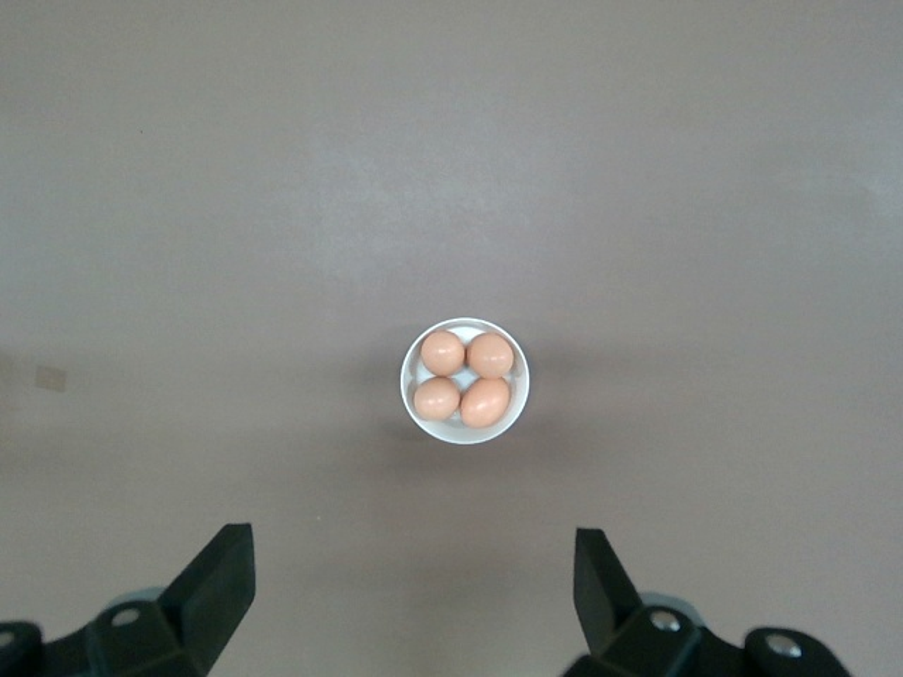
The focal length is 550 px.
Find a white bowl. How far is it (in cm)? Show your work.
Position in the image: (453, 430)
Edge pixels: (401, 380), (528, 380)
Size in pixels = 528 - 401 = 127 px
Actual size ≈ 12.0 cm
Distance from the camera = focal length * actual size / size in pixels = 550 * 12.0 / 127 = 52.0 cm
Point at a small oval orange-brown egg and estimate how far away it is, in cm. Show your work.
Position in the image: (484, 402)
Edge pixels: (462, 403), (508, 403)
Size in pixels = 508 - 462 = 46 px
Actual size ≈ 4.4 cm
Distance from the camera = focal length * actual size / size in pixels = 550 * 4.4 / 46 = 52.6 cm
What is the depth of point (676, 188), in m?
0.536
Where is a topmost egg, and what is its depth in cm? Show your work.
Position in the image: (443, 349)
Edge pixels: (427, 337), (459, 369)
Size in pixels = sqrt((459 - 427)^2 + (369 - 337)^2) = 45 px
Actual size ≈ 4.2 cm
Distance from the camera = focal length * actual size / size in pixels = 550 * 4.2 / 45 = 51.3 cm
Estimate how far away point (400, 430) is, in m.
0.562
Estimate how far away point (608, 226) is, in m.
0.540
